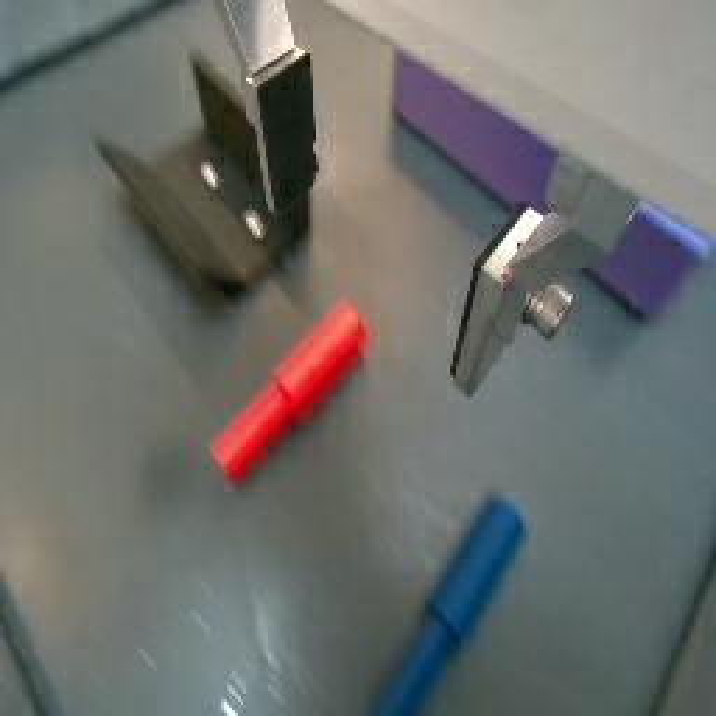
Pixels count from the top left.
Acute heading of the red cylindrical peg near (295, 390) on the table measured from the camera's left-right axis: 44°
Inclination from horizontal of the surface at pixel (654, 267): 89°
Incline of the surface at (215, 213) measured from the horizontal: 1°
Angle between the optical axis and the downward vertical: 32°
